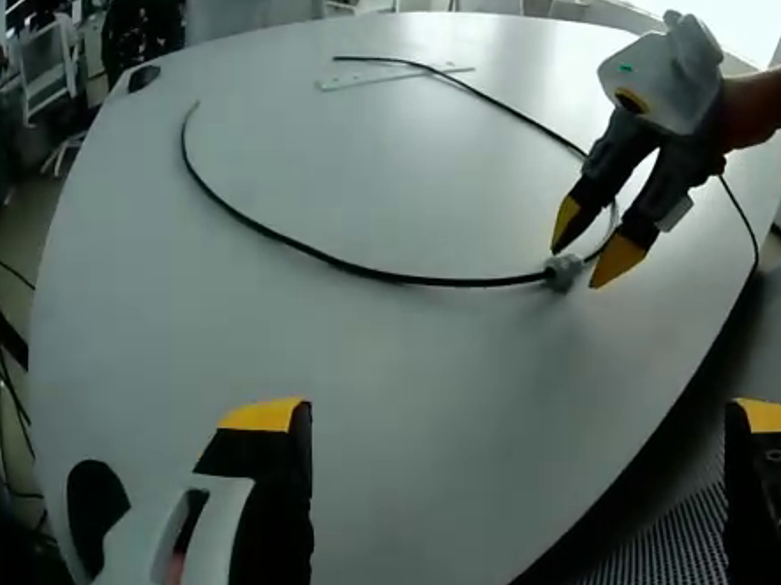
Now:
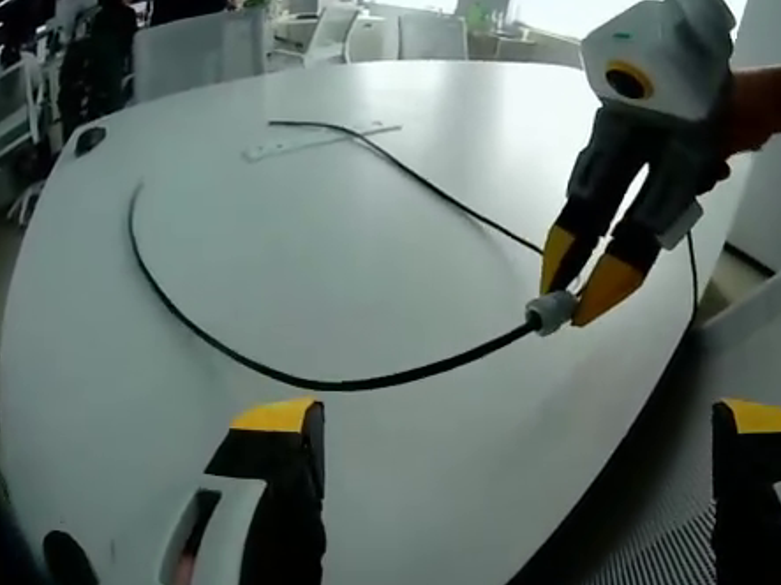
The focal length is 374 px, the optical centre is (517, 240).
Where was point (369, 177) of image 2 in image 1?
[448, 109]
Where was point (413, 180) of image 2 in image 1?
[492, 116]
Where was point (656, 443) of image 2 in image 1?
[726, 371]
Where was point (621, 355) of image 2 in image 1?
[696, 287]
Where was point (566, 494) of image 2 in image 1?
[655, 407]
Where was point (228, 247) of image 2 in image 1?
[309, 164]
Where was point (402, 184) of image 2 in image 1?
[482, 118]
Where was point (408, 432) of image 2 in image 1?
[508, 338]
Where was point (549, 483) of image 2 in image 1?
[640, 395]
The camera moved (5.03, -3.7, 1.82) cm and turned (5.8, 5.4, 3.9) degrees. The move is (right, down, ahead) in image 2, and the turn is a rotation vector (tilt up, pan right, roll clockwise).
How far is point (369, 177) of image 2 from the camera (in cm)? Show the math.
In image 1: (448, 109)
Lens distortion: too large to triangulate
Estimated depth ~ 48.1 cm
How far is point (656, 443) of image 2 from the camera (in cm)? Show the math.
In image 1: (726, 371)
Lens distortion: too large to triangulate
Estimated depth ~ 26.3 cm
